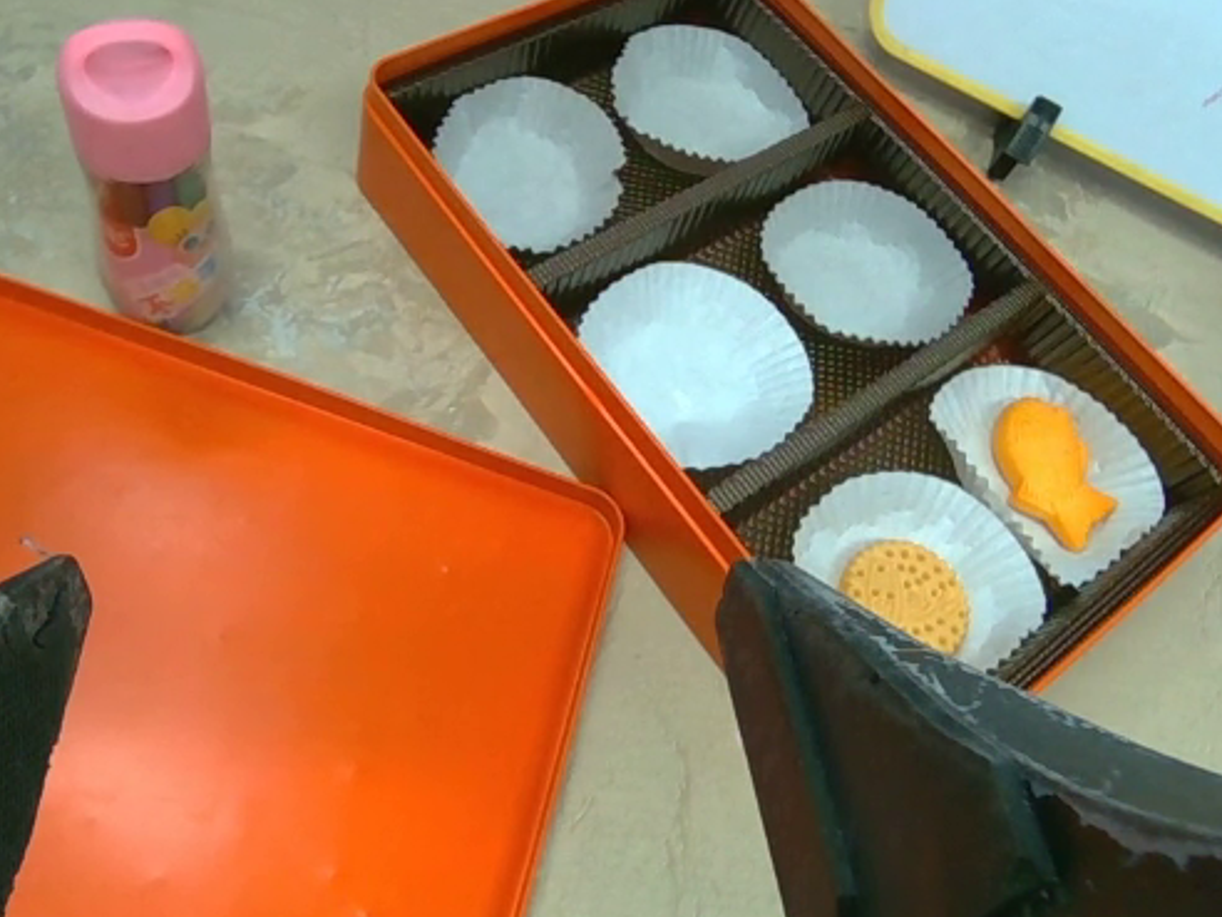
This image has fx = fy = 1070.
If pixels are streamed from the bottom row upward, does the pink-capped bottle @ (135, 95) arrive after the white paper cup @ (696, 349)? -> Yes
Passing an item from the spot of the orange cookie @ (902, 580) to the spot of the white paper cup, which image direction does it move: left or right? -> Left
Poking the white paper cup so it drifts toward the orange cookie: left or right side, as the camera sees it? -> Left
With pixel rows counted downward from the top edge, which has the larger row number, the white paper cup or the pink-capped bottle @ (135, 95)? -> The white paper cup
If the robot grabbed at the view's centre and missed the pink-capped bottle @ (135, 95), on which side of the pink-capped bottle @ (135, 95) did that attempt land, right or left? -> Right
